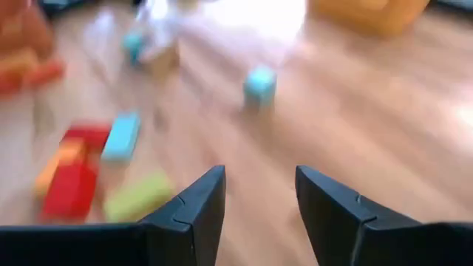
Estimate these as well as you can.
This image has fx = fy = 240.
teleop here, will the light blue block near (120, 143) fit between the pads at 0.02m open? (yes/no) No
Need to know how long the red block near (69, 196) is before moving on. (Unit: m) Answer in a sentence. I'd guess 0.058m.
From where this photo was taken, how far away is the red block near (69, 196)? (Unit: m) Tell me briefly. Maybe 0.238m.
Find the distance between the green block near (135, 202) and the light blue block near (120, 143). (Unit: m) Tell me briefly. Just about 0.079m.
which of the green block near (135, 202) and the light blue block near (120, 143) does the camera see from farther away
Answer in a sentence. The light blue block is deeper.
